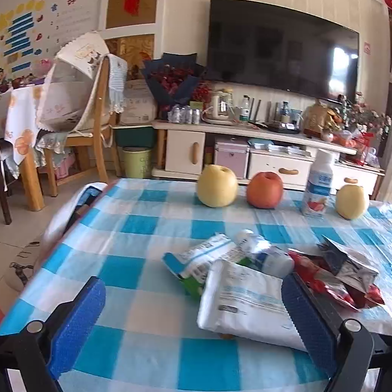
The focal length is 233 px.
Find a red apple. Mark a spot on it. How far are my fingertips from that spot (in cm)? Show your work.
Where the fingertips would meet: pixel (192, 273), depth ≈ 13.1 cm
Red apple: pixel (265, 190), depth ≈ 42.5 cm
Forward = object depth − fingertip depth = 42.5 − 13.1 = 29.4 cm
Right of the fingertips ≈ 13.8 cm
Down from the fingertips ≈ -7.9 cm
Distance = √(forward² + right² + down²) = √(29.4² + 13.8² + (-7.9)²) = 33.4 cm
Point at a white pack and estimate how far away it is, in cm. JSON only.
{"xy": [246, 303], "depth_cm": 20.7}
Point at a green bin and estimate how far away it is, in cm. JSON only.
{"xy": [136, 161], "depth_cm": 158.6}
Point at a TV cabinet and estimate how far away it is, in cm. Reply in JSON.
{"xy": [272, 148], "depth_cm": 145.9}
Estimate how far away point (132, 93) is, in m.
1.464
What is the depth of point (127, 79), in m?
1.492
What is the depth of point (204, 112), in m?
1.474
